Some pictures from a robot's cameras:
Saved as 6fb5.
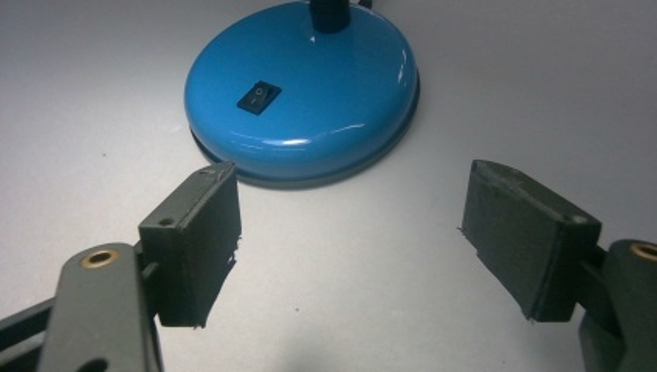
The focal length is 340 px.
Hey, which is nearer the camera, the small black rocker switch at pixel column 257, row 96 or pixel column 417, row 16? The small black rocker switch at pixel column 257, row 96 is nearer the lens.
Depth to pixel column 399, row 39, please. Maybe 195 mm.
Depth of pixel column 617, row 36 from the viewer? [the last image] Its depth is about 213 mm.
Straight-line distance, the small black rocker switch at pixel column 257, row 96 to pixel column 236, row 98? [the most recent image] About 12 mm, straight-line.
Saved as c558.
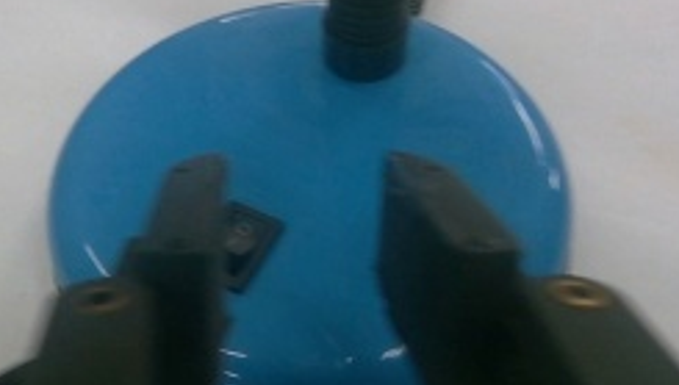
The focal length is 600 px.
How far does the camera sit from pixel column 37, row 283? That's 157 mm.
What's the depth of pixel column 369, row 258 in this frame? The camera is 140 mm from pixel column 369, row 258.
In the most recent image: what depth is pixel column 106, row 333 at The depth is 65 mm.
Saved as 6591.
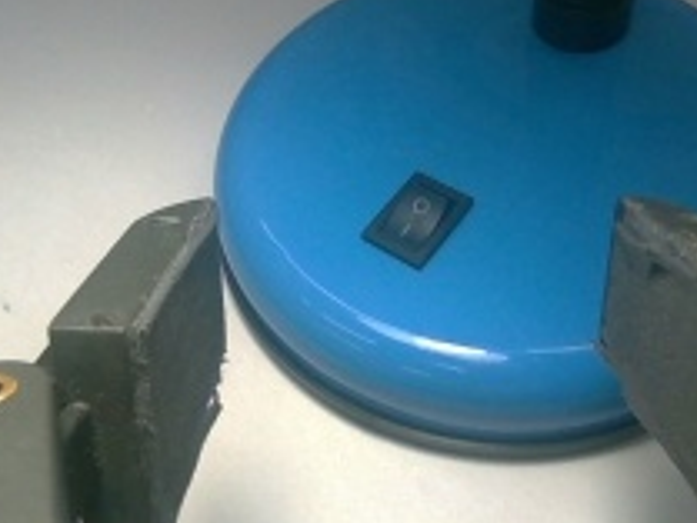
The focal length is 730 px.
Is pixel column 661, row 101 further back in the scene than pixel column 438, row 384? Yes.
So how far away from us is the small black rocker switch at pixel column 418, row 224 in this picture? About 154 mm from the camera.
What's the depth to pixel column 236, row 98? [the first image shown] Depth: 183 mm.
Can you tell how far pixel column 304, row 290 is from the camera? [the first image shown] Looks like 149 mm.
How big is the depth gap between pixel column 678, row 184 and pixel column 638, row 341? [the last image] Estimated 58 mm.
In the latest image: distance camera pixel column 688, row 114 Roughly 163 mm.
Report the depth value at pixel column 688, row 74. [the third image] Pixel column 688, row 74 sits about 169 mm away.
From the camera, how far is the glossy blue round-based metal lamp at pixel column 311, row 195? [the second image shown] It's about 149 mm away.
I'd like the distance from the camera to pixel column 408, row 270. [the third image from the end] The camera is 149 mm from pixel column 408, row 270.
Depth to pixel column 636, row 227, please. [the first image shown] It's roughly 148 mm from the lens.
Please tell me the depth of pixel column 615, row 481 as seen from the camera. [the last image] Roughly 145 mm.
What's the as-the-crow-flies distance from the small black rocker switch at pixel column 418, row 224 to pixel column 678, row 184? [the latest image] They're about 57 mm apart.
